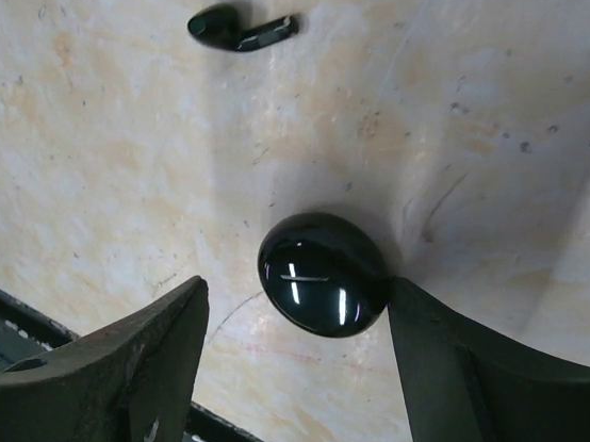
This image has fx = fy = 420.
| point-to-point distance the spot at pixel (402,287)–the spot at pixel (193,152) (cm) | 10 |
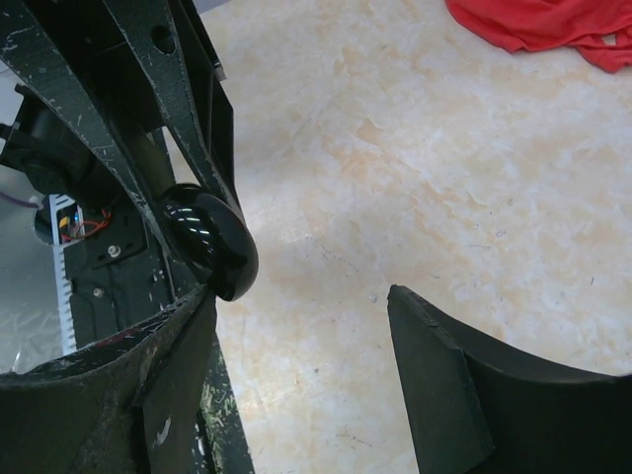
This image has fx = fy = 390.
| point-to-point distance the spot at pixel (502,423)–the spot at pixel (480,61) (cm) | 51 |
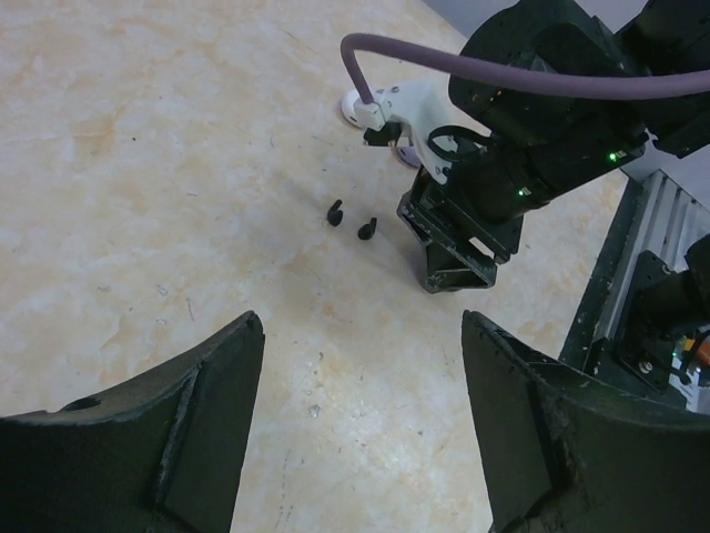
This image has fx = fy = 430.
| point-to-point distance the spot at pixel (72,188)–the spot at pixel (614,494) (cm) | 39 |
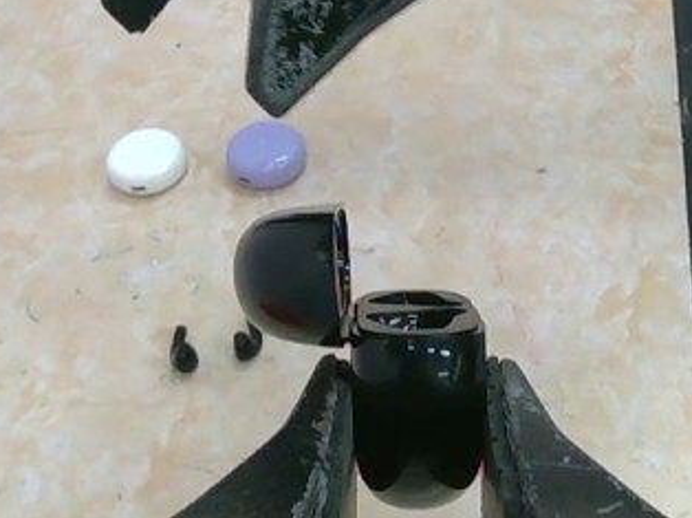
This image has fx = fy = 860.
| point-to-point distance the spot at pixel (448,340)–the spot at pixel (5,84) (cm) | 60 |
